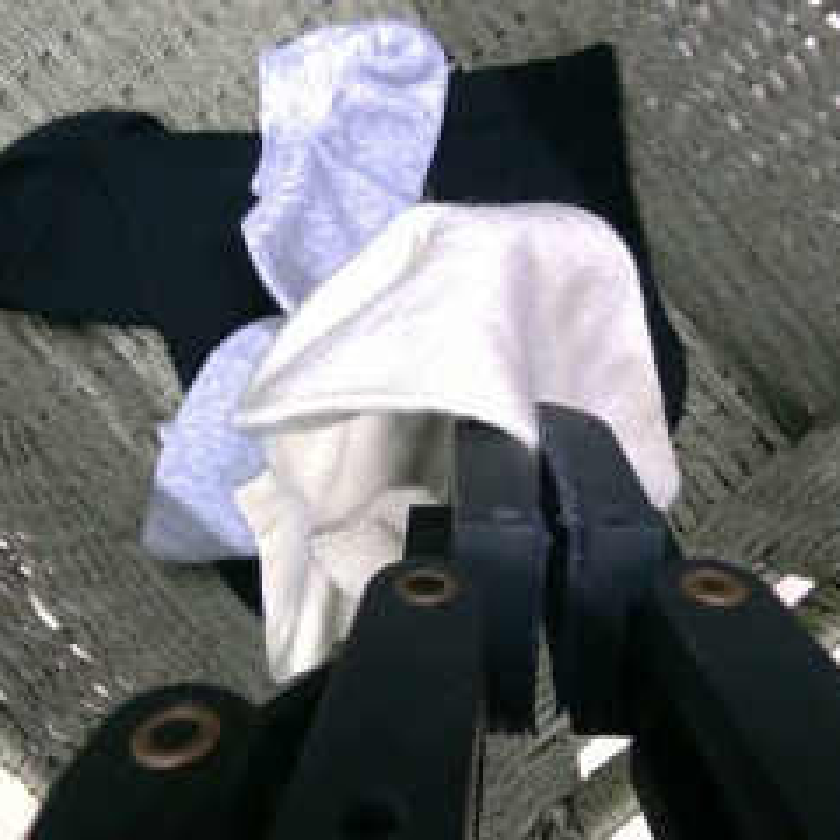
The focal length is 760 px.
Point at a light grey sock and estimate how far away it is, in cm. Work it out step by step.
Pixel: (351, 82)
Opposite edges: (260, 157), (424, 174)
Apparent span = sqrt((424 - 260)^2 + (174 - 157)^2) = 165 px
Physical span ≈ 5.7 cm
Distance from the camera = focal length * physical span / apparent span = 760 * 5.7 / 165 = 26.3 cm
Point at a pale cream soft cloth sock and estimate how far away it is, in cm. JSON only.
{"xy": [477, 323], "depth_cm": 12.7}
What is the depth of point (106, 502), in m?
0.279
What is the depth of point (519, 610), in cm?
8.2
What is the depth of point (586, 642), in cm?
8.1
